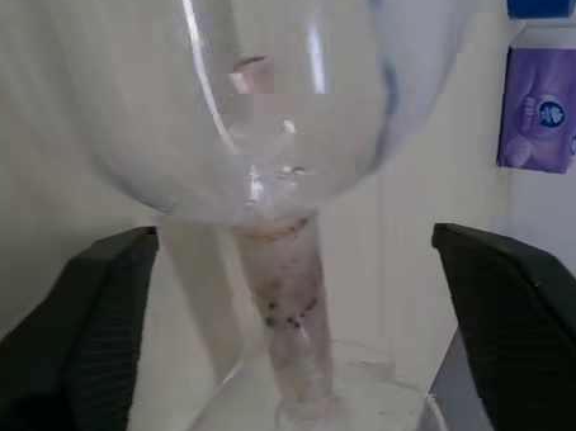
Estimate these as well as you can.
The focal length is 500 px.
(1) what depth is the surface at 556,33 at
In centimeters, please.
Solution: 46.2 centimeters
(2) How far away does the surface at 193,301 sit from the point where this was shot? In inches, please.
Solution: 5.0 inches
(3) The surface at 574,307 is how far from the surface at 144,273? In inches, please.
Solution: 2.6 inches
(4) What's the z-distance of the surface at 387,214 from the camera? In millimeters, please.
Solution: 245 millimeters
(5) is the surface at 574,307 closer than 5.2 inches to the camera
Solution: yep
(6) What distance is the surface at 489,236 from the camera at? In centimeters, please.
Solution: 9.0 centimeters
